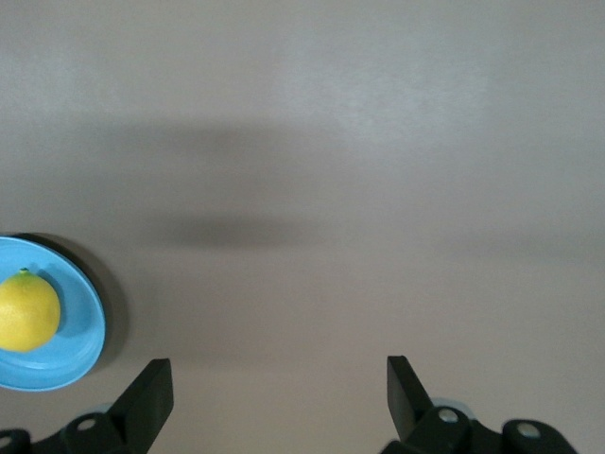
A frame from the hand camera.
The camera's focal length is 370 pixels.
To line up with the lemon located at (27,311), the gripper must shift left.
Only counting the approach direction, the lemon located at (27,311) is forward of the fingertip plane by 0.219 meters.
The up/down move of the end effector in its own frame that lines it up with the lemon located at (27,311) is 0.054 meters down.
